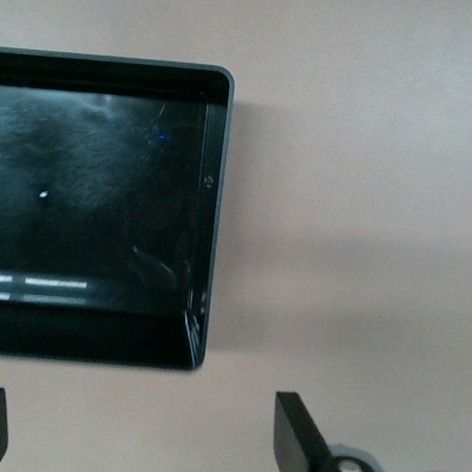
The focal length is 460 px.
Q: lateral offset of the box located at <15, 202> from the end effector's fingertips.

14.5cm to the left

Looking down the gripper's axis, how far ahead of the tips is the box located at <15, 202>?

30.0cm

